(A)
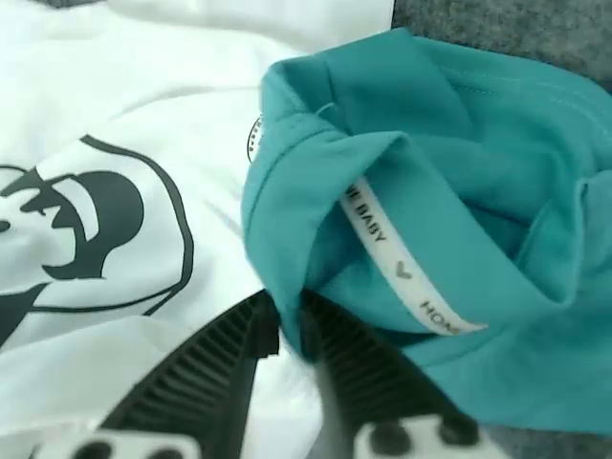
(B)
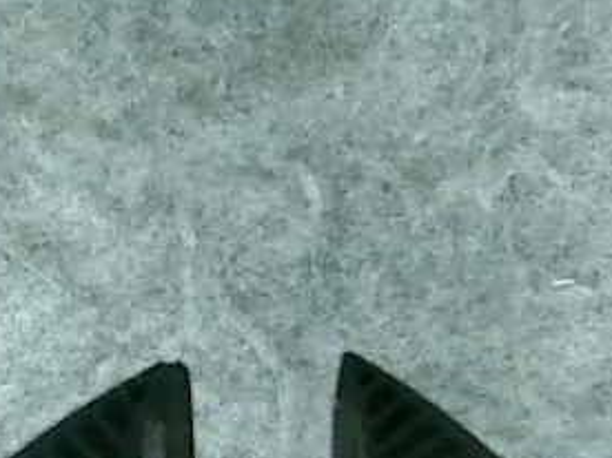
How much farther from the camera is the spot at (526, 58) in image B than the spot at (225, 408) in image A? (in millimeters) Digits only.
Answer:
74
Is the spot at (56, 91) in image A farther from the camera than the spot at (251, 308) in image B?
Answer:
Yes
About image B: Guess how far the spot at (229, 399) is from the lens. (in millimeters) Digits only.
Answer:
185
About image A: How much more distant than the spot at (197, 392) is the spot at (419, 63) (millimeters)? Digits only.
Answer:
72
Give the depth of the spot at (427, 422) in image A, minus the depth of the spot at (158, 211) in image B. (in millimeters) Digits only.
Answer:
-89
